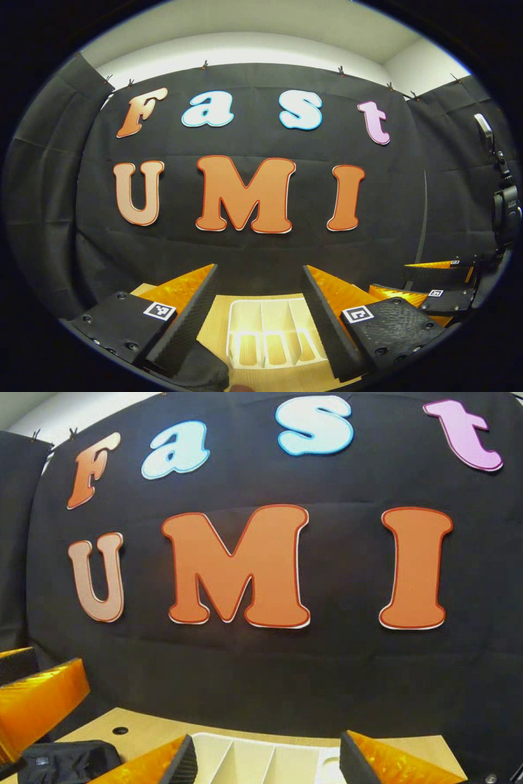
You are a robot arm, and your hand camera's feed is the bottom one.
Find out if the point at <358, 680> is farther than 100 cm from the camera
no
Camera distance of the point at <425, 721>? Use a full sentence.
The point at <425, 721> is at a depth of 54.1 cm.
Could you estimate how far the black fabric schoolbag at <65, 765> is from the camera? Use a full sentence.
Seen from the camera, the black fabric schoolbag at <65, 765> lies at a depth of 37.9 cm.
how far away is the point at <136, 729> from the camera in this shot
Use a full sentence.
The point at <136, 729> appears at a camera distance of 67.1 cm.
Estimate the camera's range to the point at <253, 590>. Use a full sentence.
The range from the camera to the point at <253, 590> is 58.9 cm.
